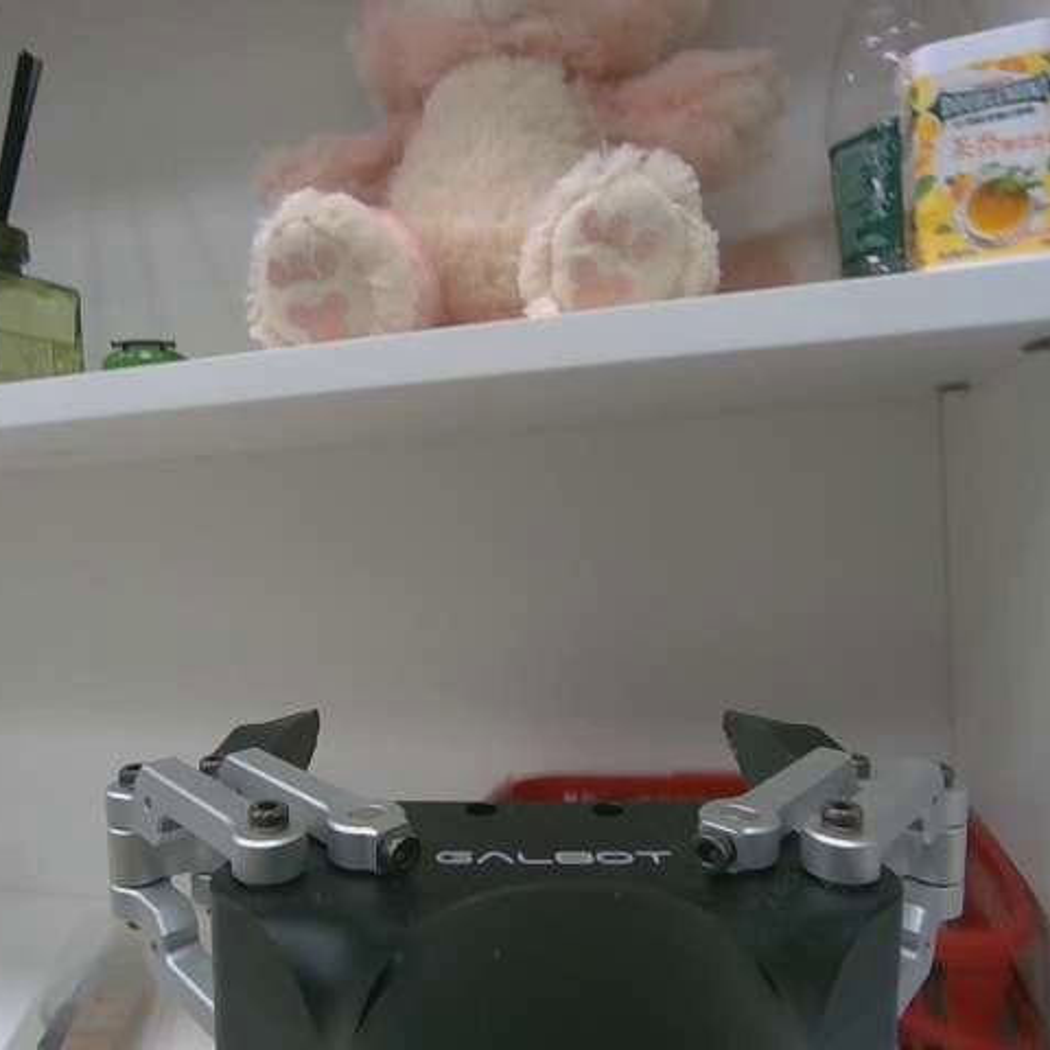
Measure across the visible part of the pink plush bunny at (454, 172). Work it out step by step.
Physical size ≈ 22.6 cm
Edge pixels: (267, 172), (733, 172)
Apparent size = 733 - 267 = 466 px
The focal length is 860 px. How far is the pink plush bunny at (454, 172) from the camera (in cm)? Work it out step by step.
Depth = focal length · physical size / apparent size = 860 · 22.6 / 466 = 41.7 cm
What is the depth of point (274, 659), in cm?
59.3
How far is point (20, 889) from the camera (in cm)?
66.9
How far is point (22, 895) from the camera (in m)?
0.66
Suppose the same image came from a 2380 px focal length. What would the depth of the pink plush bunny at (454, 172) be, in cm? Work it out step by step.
Depth = focal length · physical size / apparent size = 2380 · 22.6 / 466 = 115.4 cm
